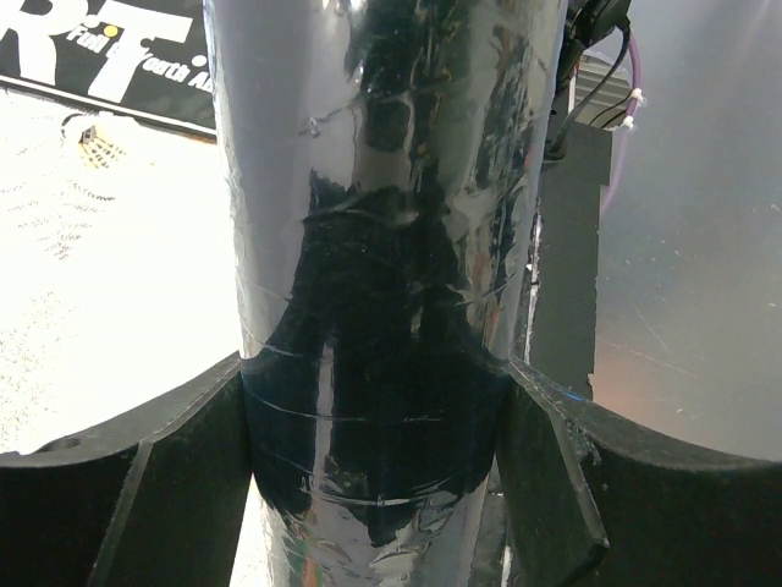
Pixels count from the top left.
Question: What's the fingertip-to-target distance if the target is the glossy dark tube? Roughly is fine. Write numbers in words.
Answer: Nine centimetres

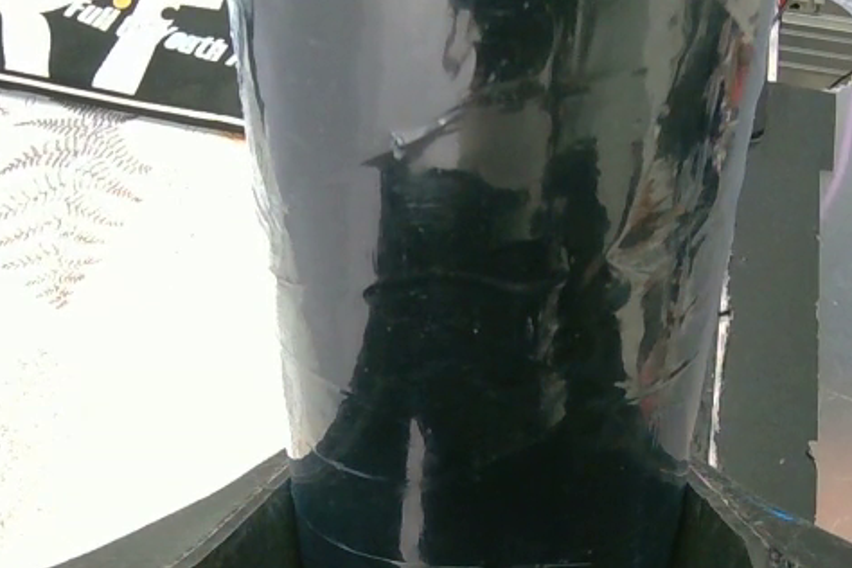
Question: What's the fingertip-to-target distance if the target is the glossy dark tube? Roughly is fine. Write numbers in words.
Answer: Nine centimetres

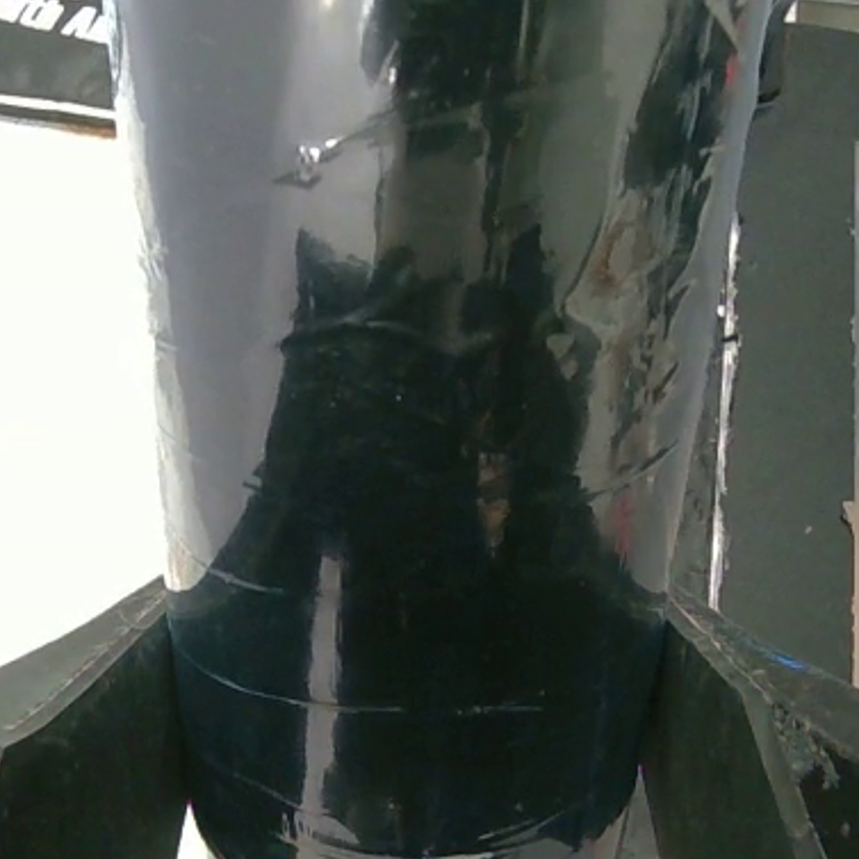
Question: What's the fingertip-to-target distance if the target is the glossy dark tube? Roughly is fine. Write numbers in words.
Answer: Nine centimetres

